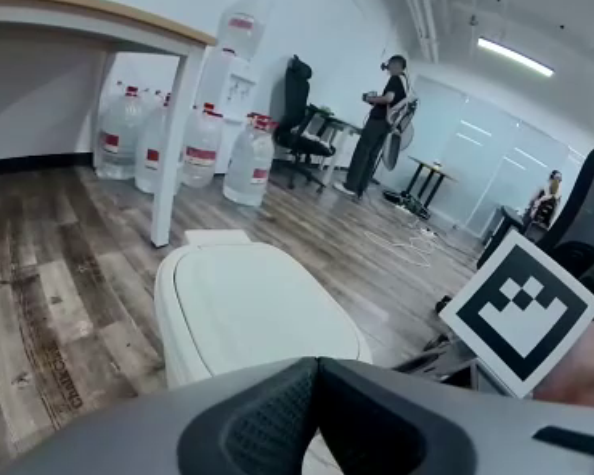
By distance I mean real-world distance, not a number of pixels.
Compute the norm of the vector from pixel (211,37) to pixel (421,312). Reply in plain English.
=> Around 157 cm.
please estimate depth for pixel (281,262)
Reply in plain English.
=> Depth: 41 cm.
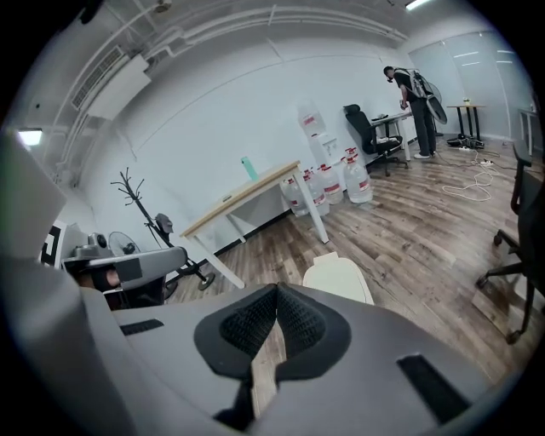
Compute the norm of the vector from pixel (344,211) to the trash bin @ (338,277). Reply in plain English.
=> Around 124 cm.
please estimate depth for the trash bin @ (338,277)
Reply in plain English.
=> Depth: 46 cm.
